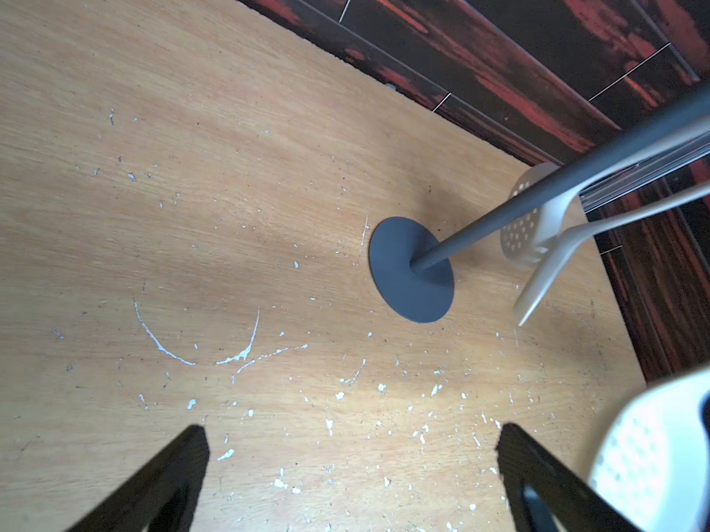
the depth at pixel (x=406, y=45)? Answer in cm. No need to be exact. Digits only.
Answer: 47
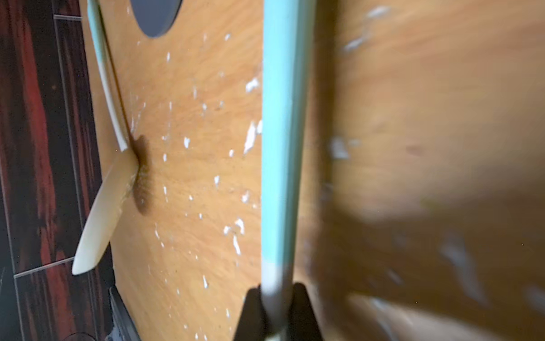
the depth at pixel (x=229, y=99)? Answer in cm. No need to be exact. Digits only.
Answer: 13
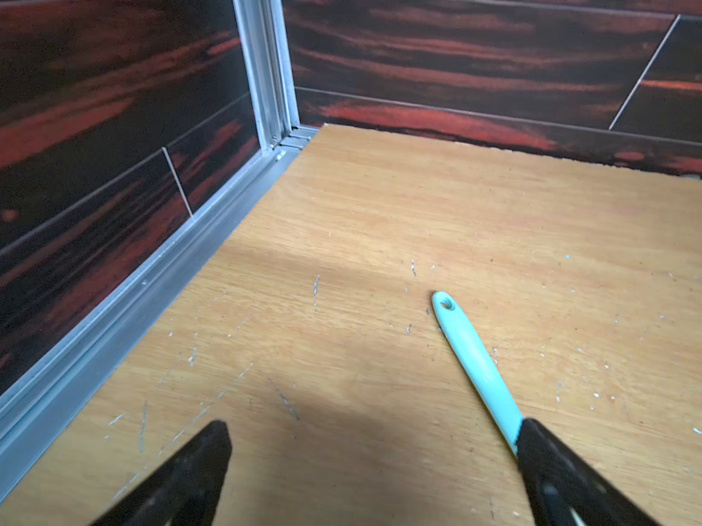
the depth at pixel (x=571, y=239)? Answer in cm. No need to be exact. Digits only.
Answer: 28
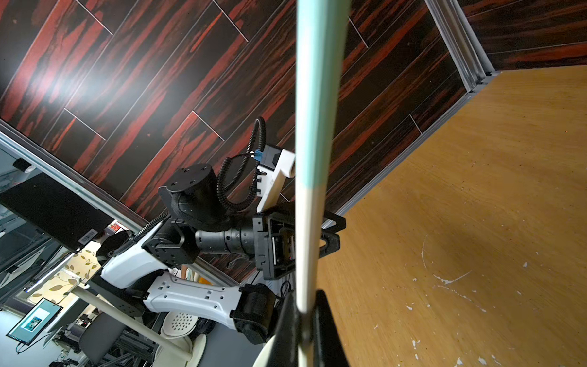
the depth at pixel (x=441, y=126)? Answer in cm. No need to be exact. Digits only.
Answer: 58
